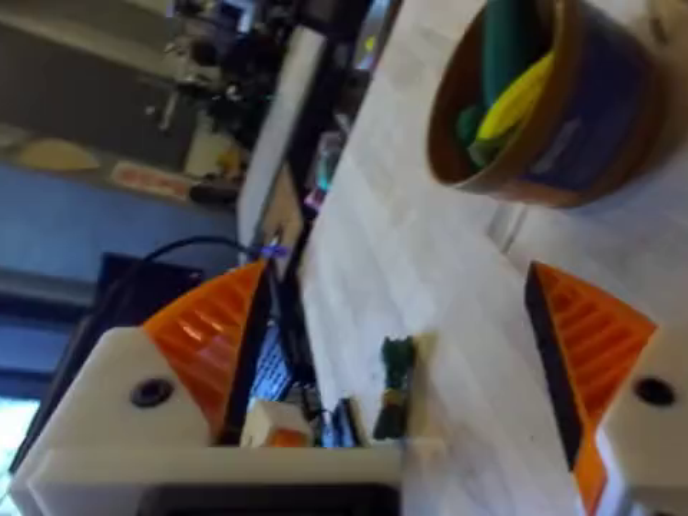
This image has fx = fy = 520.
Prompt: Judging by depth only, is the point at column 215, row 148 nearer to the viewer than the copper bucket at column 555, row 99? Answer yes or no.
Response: no

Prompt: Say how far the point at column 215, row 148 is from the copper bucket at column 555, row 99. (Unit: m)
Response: approximately 5.54 m

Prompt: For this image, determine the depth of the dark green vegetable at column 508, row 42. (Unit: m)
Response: approximately 0.31 m

